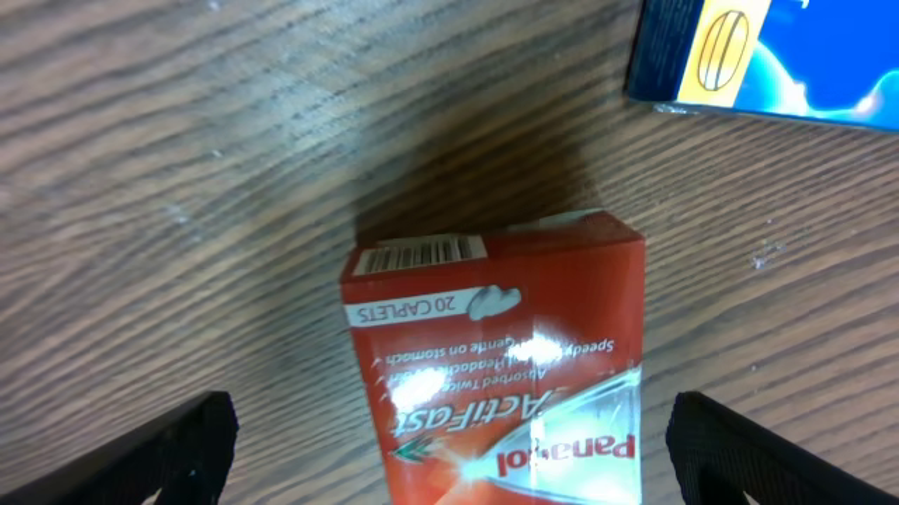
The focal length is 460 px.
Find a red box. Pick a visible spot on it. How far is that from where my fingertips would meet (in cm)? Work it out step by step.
Where the fingertips would meet: at (444, 417), depth ≈ 9.5 cm
Red box: at (495, 316), depth ≈ 10.4 cm
Forward = object depth - fingertip depth = 10.4 - 9.5 = 0.9 cm
Right of the fingertips ≈ 1.2 cm
Down from the fingertips ≈ -2.0 cm
Distance = √(forward² + right² + down²) = √(0.9² + 1.2² + (-2.0)²) = 2.5 cm
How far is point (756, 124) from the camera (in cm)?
12.2
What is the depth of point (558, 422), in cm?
11.5
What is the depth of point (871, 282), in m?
0.141
